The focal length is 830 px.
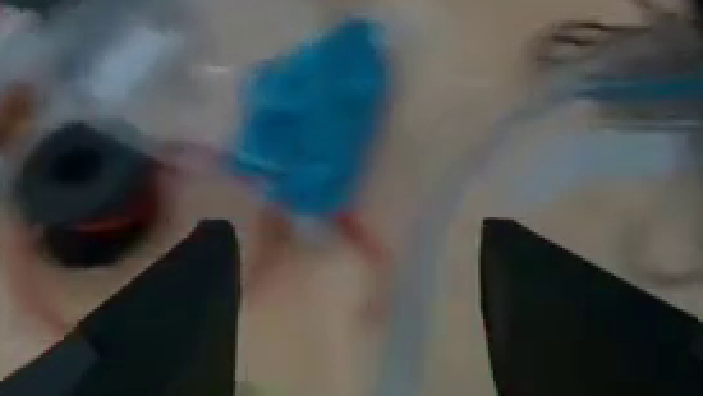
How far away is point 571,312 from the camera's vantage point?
0.270ft

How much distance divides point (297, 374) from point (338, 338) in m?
0.021

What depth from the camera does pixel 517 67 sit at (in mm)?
411

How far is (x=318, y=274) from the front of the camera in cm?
35.1

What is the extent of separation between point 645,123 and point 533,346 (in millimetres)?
306

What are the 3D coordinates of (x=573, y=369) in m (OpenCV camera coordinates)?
(0.021, 0.016, 0.083)

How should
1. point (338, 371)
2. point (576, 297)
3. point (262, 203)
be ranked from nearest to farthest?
point (576, 297), point (338, 371), point (262, 203)

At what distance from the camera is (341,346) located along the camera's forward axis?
0.328 metres

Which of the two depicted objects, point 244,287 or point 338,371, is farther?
point 244,287

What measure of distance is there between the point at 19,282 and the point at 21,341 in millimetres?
33

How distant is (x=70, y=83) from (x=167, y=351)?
1.031 feet

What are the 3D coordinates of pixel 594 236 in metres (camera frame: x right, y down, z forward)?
(0.096, 0.014, 0.340)

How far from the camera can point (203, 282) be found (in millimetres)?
85

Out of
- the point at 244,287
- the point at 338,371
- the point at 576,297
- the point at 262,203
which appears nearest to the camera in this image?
the point at 576,297

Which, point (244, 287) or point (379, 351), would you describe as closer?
point (379, 351)

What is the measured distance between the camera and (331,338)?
12.98 inches

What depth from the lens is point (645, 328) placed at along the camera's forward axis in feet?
0.257

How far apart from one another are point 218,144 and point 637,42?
0.688 ft

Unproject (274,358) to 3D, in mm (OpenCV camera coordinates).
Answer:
(-30, 62, 328)

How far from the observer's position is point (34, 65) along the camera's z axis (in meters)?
0.372

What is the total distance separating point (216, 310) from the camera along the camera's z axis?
85mm

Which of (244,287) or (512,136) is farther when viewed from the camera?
(512,136)

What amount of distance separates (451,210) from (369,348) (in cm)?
7.3
